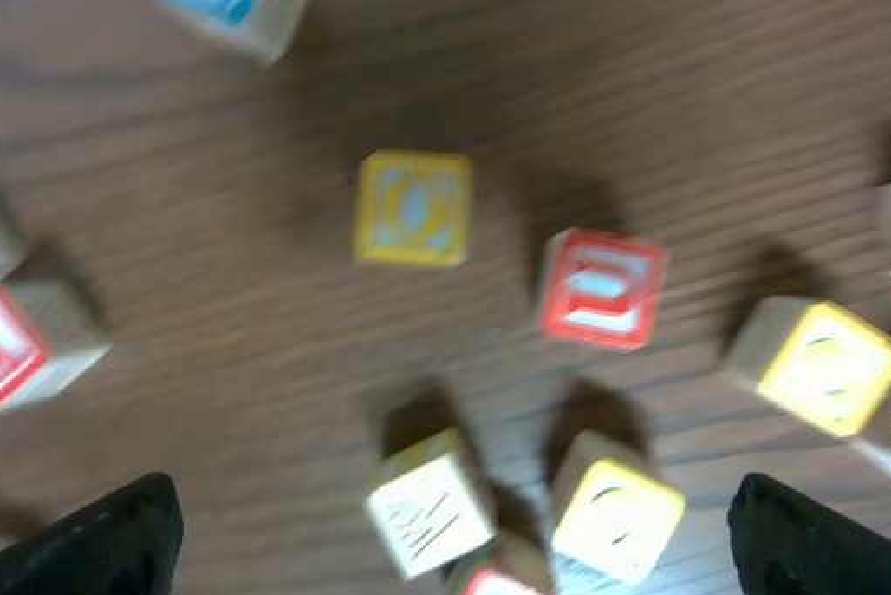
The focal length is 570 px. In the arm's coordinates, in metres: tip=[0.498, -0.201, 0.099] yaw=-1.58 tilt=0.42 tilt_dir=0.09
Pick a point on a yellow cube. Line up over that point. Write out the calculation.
Yellow cube: at (416, 184)
Where the gripper would land: (459, 393)
Error right in the picture: about -0.012 m
Error up in the picture: about 0.067 m
Picture right, in the arm's axes = (cos(yaw), sin(yaw)) = (cos(-1.58), sin(-1.58)) = (-0.009, -1.000)
Picture up, in the arm's axes = (-sin(yaw), cos(yaw)) = (1.000, -0.009)
Move = error right * picture right + error up * picture up = -0.012 * (-0.009, -1.000) + 0.067 * (1.000, -0.009) = (0.067, 0.011) m
Target = tip + move = (0.498, -0.201) + (0.067, 0.011) = (0.565, -0.190) m
Distance to move = sqrt(0.067^2 + 0.011^2) = 0.068 m
Lined up to begin with (within 0.02 m)? 0.068 >= 0.02, so no
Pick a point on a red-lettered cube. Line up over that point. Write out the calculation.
Red-lettered cube: at (605, 269)
Where the gripper would land: (459, 393)
Error right in the picture: about 0.043 m
Error up in the picture: about 0.043 m
Picture right, in the arm's axes = (cos(yaw), sin(yaw)) = (cos(-1.58), sin(-1.58)) = (-0.009, -1.000)
Picture up, in the arm's axes = (-sin(yaw), cos(yaw)) = (1.000, -0.009)
Move = error right * picture right + error up * picture up = 0.043 * (-0.009, -1.000) + 0.043 * (1.000, -0.009) = (0.043, -0.043) m
Target = tip + move = (0.498, -0.201) + (0.043, -0.043) = (0.541, -0.244) m
Distance to move = sqrt(0.043^2 + (-0.043)^2) = 0.061 m
Lined up to begin with (within 0.02 m)? 0.061 >= 0.02, so no
